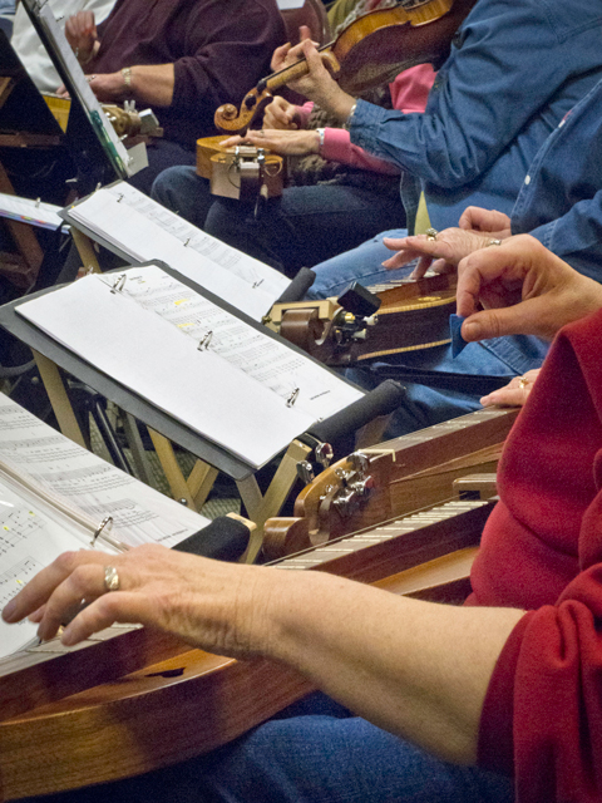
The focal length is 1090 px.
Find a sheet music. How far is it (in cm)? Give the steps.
Pixel: (191, 366)
Edges: (28, 301), (324, 417)
Span in pixels = sqrt((324 - 28)^2 + (417 - 301)^2) = 318 px
Physical span ≈ 27.0 cm
Depth = focal length * physical span / span in pixels = 1090 * 27.0 / 318 = 92.5 cm
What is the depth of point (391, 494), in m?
0.885
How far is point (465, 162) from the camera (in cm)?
121.4
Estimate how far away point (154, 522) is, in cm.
79.2
